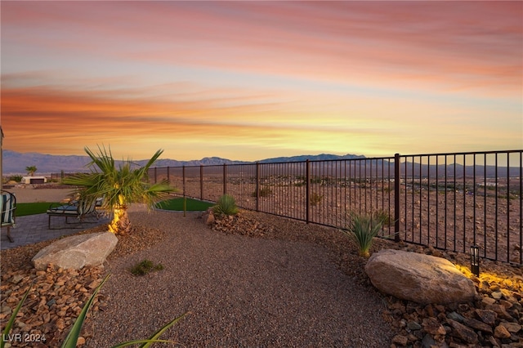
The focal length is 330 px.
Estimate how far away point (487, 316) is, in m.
3.58
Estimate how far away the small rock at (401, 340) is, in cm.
349.4
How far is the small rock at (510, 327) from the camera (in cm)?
343.4
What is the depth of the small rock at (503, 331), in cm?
336.1
